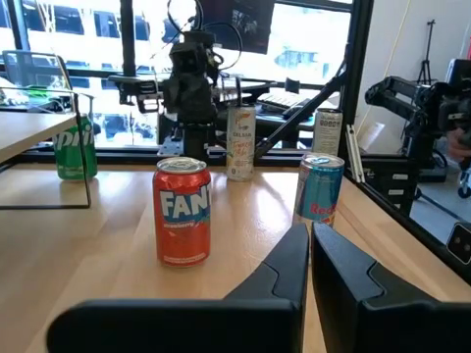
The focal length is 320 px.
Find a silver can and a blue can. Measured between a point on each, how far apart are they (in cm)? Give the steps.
Silver can: at (329, 117), depth: about 65.0 cm
Blue can: at (320, 176), depth: about 36.4 cm
Difference in the image plane: about 13.8 cm
Depth difference = 65.0 - 36.4 = 28.6 cm
Distance = sqrt(difference in the image plane^2 + depth difference^2) = sqrt(13.8^2 + 28.6^2) = 31.8 cm
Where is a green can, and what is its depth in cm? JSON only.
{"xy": [65, 166], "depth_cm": 57.5}
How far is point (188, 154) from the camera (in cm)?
73.1
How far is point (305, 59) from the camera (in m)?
3.358
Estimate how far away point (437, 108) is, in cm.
76.6
